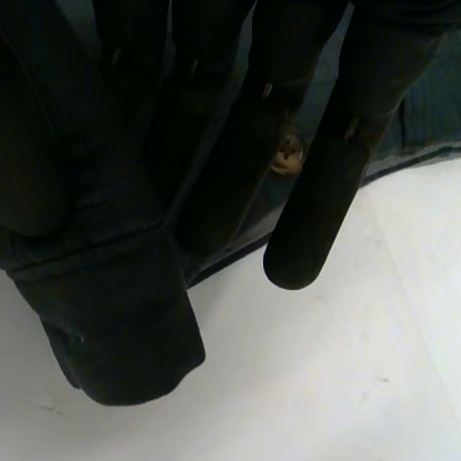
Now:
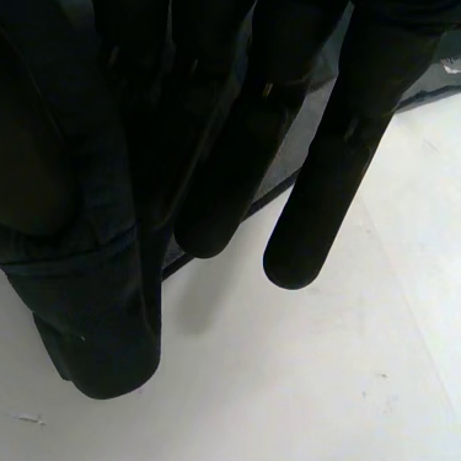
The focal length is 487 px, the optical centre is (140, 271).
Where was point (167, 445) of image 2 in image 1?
[172, 436]
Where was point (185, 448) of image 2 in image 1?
[188, 439]
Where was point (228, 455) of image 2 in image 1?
[228, 448]
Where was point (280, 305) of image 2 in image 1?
[285, 309]
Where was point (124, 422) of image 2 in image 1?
[133, 414]
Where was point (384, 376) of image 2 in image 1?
[384, 380]
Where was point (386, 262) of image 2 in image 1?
[393, 270]
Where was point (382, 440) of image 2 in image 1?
[380, 441]
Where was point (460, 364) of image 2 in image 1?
out of view
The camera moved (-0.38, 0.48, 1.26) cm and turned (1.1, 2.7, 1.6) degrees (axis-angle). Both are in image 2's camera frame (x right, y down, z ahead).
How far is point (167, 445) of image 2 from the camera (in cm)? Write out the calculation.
In image 1: (172, 436)
Lens distortion: small
With the camera's turn undone = (172, 436) rotated by (-1.1, -2.7, -1.6) degrees = (154, 445)
Disparity in x = 154 - 167 = -13 px
Pixels from centre = 154 - 140 = 14 px
Depth = (focal length * move right - pixels from centre * move ahead) / disparity = (487 * (-0.38) - 14 * 1.26) / (-13) = (-185.06 - 17.64) / (-13) = -202.7 / (-13) = 15.6 cm
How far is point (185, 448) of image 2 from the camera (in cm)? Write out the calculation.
In image 1: (188, 439)
Lens distortion: small
With the camera's turn undone = (188, 439) rotated by (-1.1, -2.7, -1.6) degrees = (170, 448)
Disparity in x = 170 - 185 = -15 px
Pixels from centre = 170 - 140 = 30 px
Depth = (focal length * move right - pixels from centre * move ahead) / disparity = (487 * (-0.38) - 30 * 1.26) / (-15) = (-185.06 - 37.8) / (-15) = -222.86 / (-15) = 14.9 cm
